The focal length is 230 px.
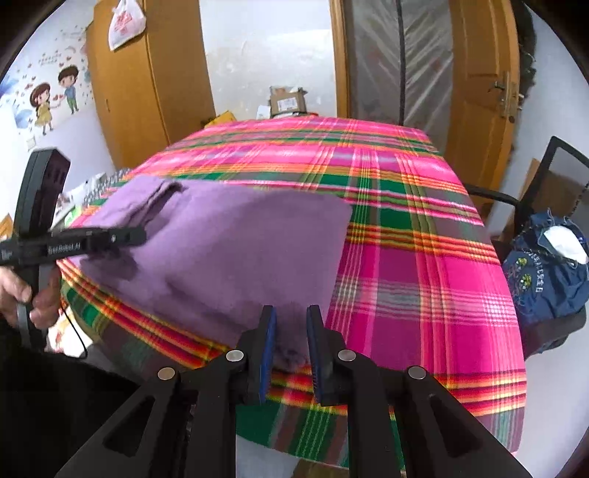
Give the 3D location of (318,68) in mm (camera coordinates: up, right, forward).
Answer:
(1167, 154, 1078)

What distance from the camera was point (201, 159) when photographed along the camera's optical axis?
0.435 m

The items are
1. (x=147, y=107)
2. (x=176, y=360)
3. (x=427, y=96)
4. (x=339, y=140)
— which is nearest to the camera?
(x=176, y=360)

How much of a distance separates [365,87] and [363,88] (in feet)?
0.065

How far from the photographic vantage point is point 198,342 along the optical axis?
0.463ft

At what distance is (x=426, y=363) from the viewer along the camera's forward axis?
11.6 cm

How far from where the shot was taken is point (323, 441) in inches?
3.60

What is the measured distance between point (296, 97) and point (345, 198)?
1308mm

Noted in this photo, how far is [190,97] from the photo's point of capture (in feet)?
3.932

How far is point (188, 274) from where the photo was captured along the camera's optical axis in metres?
0.151

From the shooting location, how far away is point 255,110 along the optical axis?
1405 millimetres

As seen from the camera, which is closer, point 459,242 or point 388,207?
point 459,242

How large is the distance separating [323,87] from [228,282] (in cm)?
150.6

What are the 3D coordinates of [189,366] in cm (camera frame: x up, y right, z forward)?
(-7.7, -7.1, 12.8)

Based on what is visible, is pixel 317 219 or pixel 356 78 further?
pixel 356 78

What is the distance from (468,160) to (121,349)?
1399 mm

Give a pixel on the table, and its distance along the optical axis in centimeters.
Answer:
[423,257], 18.3 centimeters

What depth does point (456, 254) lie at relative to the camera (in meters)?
0.180
